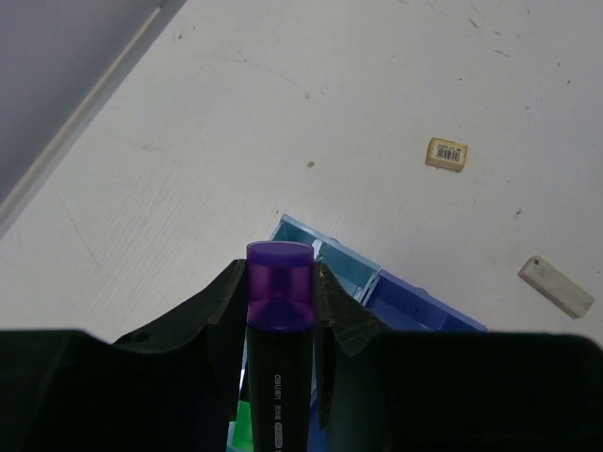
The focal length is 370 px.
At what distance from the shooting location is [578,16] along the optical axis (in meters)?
0.38

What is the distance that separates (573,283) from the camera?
295 mm

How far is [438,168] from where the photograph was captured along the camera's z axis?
0.34m

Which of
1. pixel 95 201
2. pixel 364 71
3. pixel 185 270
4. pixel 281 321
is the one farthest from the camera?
pixel 364 71

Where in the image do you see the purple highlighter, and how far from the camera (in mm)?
(280, 298), 130 mm

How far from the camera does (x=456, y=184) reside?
334 millimetres

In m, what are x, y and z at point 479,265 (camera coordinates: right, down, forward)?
(0.157, 0.030, 0.313)

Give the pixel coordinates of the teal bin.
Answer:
(342,276)

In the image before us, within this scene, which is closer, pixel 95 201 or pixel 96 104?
pixel 95 201

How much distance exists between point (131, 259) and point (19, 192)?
13.8 cm

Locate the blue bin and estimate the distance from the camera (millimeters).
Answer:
(419, 314), 278 millimeters

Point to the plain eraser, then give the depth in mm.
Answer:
[556, 286], 295 mm

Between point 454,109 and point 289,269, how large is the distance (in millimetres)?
304

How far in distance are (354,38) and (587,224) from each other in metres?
0.28

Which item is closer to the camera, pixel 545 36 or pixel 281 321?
pixel 281 321

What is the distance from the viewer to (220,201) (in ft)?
1.11

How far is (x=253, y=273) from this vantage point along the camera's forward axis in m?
0.13

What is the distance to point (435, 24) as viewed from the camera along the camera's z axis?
384 mm

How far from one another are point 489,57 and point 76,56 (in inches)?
16.34

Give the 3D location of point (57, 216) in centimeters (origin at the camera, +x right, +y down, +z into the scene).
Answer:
(-22.1, -1.3, 34.2)

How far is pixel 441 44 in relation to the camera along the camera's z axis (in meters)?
0.38

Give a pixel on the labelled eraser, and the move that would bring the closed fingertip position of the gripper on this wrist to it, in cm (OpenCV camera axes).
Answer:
(446, 153), offset (14.1, -8.5, 18.0)
